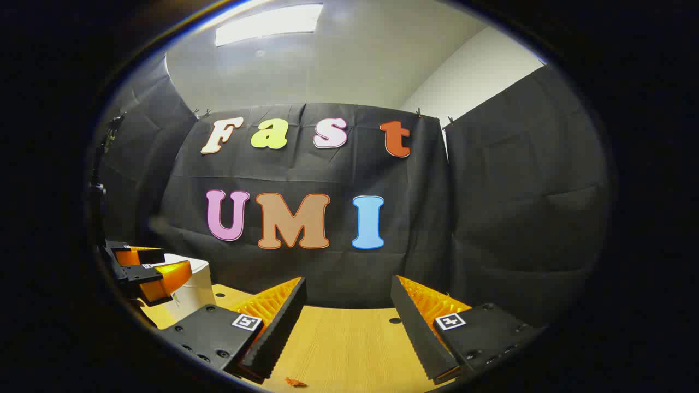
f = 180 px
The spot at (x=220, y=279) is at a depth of 0.766 metres.
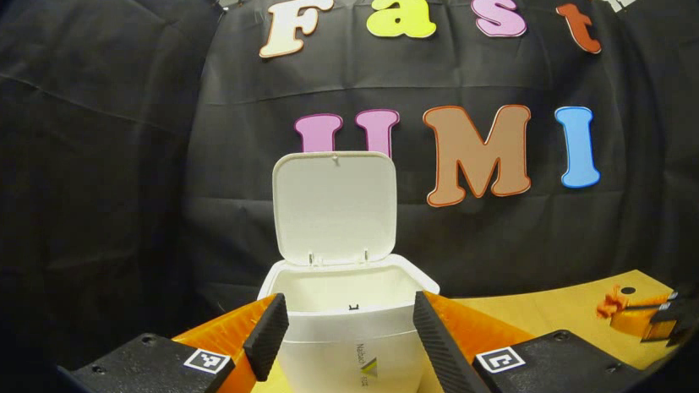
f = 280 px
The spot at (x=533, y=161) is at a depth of 0.632 metres.
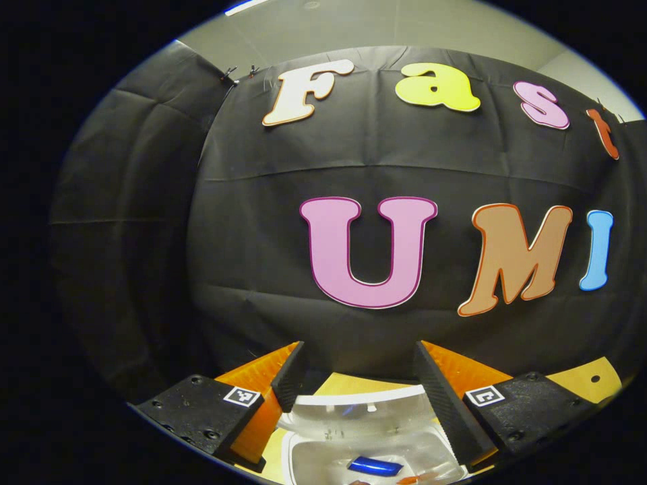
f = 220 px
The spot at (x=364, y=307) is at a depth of 0.496 metres.
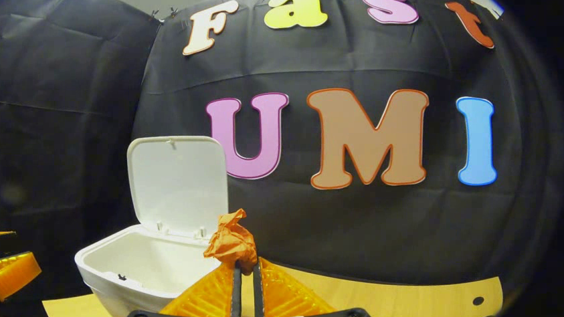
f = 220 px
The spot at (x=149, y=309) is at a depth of 0.161 metres.
